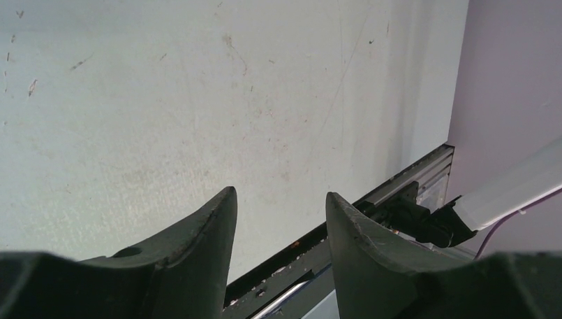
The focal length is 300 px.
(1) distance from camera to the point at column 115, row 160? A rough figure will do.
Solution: Roughly 24 cm.
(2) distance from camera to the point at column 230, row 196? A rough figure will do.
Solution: Roughly 13 cm.
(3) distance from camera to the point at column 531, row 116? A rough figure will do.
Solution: Roughly 64 cm.
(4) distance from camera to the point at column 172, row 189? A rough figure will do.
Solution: Roughly 28 cm.
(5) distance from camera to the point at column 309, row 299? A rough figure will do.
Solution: Roughly 48 cm.
